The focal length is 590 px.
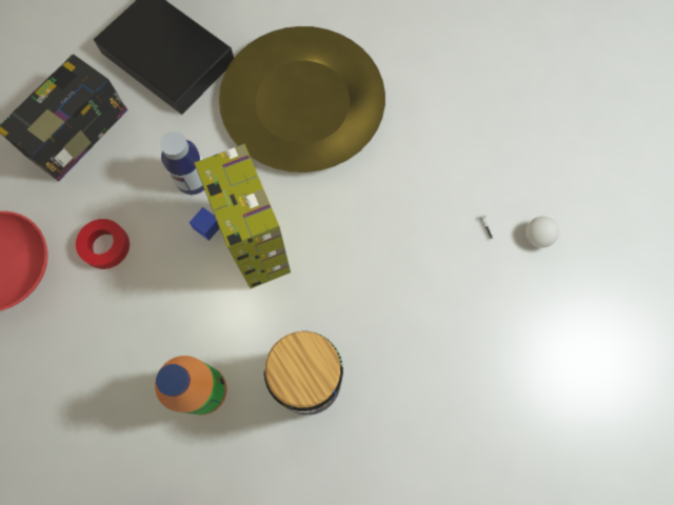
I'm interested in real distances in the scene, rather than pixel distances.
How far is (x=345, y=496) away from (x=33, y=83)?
2.249 feet

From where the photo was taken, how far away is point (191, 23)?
0.815 m

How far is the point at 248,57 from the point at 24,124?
11.77 inches

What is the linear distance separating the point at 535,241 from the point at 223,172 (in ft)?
1.287

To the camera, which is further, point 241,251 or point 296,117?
point 296,117

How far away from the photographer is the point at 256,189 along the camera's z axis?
590 mm

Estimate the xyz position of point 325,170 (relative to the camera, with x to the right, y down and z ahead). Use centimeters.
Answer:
(-1.5, -10.9, 78.9)

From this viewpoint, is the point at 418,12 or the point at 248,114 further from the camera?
the point at 418,12

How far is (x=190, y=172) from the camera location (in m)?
0.717

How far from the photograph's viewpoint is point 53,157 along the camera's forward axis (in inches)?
29.19

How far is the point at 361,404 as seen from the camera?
2.302 ft

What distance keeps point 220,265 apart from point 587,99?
0.551 meters

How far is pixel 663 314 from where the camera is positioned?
0.737m

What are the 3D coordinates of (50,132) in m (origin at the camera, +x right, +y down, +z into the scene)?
(-0.347, -0.146, 0.717)

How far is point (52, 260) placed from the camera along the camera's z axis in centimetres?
74.9

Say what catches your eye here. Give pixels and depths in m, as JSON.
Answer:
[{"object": "plate", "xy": [302, 99], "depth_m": 0.816}, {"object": "ball", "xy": [542, 231], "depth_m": 0.727}, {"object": "box", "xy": [244, 215], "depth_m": 0.582}, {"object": "bottle", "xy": [181, 162], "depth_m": 0.699}]

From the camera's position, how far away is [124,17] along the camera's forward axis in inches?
32.15

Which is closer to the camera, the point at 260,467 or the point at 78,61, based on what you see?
the point at 260,467
